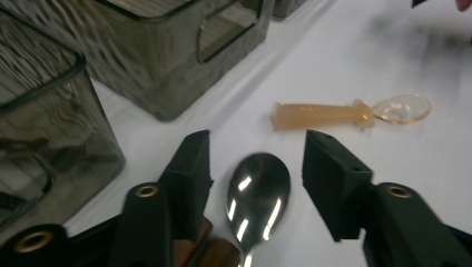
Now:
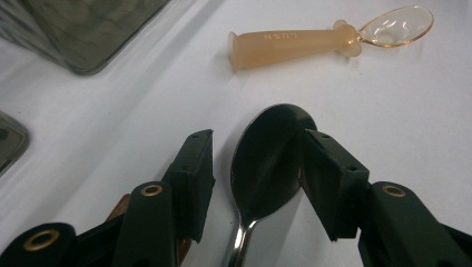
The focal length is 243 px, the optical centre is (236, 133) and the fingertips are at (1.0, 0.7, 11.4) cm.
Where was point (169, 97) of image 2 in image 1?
[226, 144]
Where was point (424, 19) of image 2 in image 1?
[423, 105]
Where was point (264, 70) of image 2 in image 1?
[298, 132]
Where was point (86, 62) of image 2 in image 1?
[167, 112]
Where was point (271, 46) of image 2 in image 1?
[305, 115]
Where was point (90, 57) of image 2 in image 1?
[170, 108]
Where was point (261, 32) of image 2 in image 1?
[298, 104]
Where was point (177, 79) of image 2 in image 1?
[232, 132]
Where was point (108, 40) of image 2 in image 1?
[186, 98]
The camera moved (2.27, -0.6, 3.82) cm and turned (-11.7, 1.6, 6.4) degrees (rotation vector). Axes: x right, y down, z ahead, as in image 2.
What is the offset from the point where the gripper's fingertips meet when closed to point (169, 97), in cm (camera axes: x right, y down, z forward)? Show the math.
In image 1: (226, 144)
Lens distortion: small
Without the rotation = (226, 144) rotated by (11.7, -1.6, -6.4) degrees = (218, 96)
Shift in x = 218 - 169 = 49 px
Pixels from centre = 218 - 236 = -18 px
Depth = (focal length * move right - pixels from centre * move ahead) / shift = (243 * 2.27 - (-18) * 3.82) / 49 = (551.61 - (-68.76)) / 49 = 620.37 / 49 = 12.7 cm
Right of the camera = (x - centre x) * depth / focal length = (169 - 236) * 12.7 / 243 = -3.5 cm
Down from the camera = (y - centre y) * depth / focal length = (97 - 133) * 12.7 / 243 = -1.9 cm
Offset = (right, down, depth) - fingertips = (-3.5, -1.9, 12.7) - (1.0, 0.7, 11.4) = (-4.5, -2.6, 1.3) cm
Between the fingers? no
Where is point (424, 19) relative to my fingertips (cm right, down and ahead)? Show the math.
In image 1: (423, 105)
Lens distortion: small, but the point shifts too little to triangulate reliably
Depth by eye ~ 16.7 cm
Right of the camera ~ 13.1 cm
Down from the camera ~ -8.0 cm
Offset = (right, down, depth) - fingertips = (13.1, -8.0, 16.7) - (1.0, 0.7, 11.4) = (12.1, -8.7, 5.3) cm
Between the fingers? no
